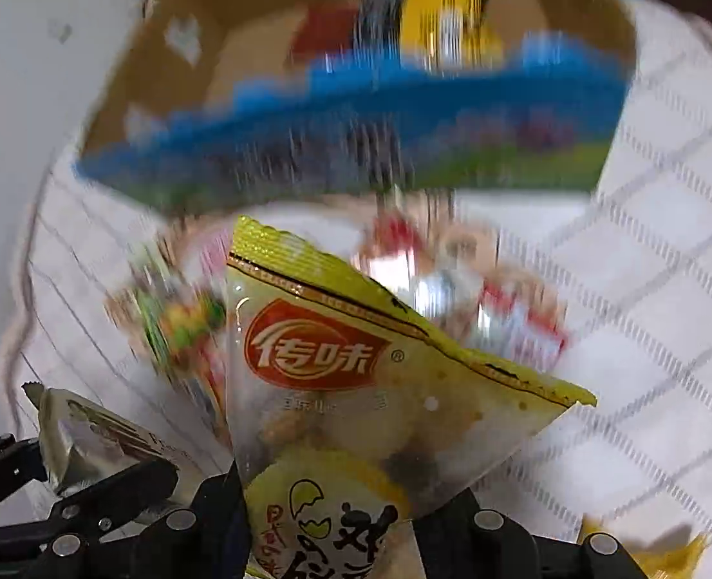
Q: Pixel [549, 250] is how far from the camera?
A: 250 millimetres
Q: Pixel [664, 319] is how far from the camera?
A: 209 millimetres
Q: Pixel [631, 429] is how far from the camera?
A: 206 millimetres
Q: Pixel [569, 569] is how far from the camera?
A: 59 millimetres
Q: Pixel [270, 420] is how far from the camera?
A: 82 millimetres
Q: Pixel [506, 427] is how far from the camera?
A: 78 millimetres
